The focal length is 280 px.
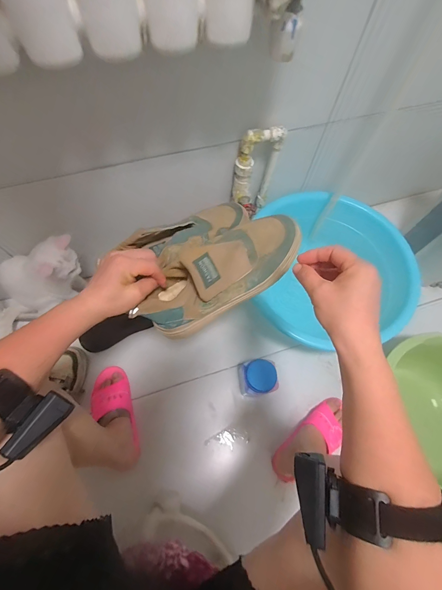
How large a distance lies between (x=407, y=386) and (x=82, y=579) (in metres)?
0.918

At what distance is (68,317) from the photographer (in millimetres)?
328

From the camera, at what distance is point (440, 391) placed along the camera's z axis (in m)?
0.790

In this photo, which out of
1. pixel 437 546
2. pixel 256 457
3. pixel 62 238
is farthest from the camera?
pixel 256 457

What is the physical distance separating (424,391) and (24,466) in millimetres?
977

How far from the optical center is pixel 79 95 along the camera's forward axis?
0.469 meters

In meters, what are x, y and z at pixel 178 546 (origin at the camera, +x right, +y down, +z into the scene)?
(-0.070, 0.415, 0.459)

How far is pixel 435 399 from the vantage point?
0.792 metres

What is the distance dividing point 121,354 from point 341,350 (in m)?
0.651

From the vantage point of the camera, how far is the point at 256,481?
0.674m

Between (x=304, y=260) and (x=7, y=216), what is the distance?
61.2cm

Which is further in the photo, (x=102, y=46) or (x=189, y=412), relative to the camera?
(x=189, y=412)

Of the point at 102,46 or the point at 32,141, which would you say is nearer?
the point at 102,46

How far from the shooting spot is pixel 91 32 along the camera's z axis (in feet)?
0.986

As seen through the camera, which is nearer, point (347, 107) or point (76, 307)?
point (76, 307)

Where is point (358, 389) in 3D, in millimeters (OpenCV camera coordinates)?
(123, 84, 249)

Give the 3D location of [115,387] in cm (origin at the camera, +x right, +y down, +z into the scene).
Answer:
(-26.4, 23.0, 69.4)

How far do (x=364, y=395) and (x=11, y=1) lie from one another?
486mm

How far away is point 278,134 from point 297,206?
0.935 ft

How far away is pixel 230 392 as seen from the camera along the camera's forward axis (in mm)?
753

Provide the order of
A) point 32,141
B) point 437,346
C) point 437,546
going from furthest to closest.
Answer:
point 437,346 → point 32,141 → point 437,546

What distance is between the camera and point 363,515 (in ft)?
0.735

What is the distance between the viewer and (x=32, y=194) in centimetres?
54.3
